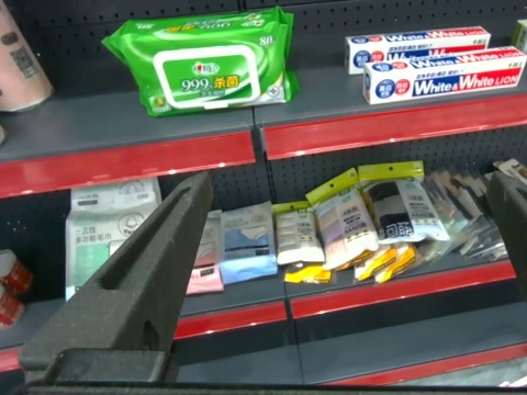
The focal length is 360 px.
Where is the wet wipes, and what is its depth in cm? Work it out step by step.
Position in the image: (206, 60)
Endpoints: (130, 69), (286, 55)
Apparent size = sqrt((286 - 130)^2 + (69 - 55)^2) = 157 px
Real size ≈ 18.1 cm
Distance = focal length * real size / apparent size = 360 * 18.1 / 157 = 41.5 cm
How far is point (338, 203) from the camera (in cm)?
80.0
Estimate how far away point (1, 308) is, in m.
0.706
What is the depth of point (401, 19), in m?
0.653
